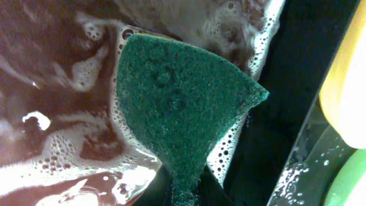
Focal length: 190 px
- Compared with the surface at (232,151), is the green sponge at (178,108) closer to the camera? Return JSON.
- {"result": true}
- What's the camera's distance to the surface at (273,86)? I need it in m. Return JSON.
- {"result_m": 0.097}
- Could you work out the distance between the surface at (120,145) and the surface at (23,88)? I need it in m. Return JSON.
- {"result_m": 0.048}
- Give the depth of the surface at (120,145) relative to the camera. I need it in m. Return JSON.
- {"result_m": 0.095}
- What's the spatial distance between the surface at (4,138) and the green sponge at (178,108)? I need it in m. Return JSON.
- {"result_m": 0.075}
- How far are the surface at (273,86) and the surface at (78,37) from each other? I need it in m. Return JSON.
- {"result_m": 0.095}
- Where along the depth axis is the surface at (78,37), counting from the camera? I need it in m. Return JSON.
- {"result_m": 0.076}
- what depth is the surface at (23,88) at
I need it in m. Return JSON.
- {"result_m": 0.075}
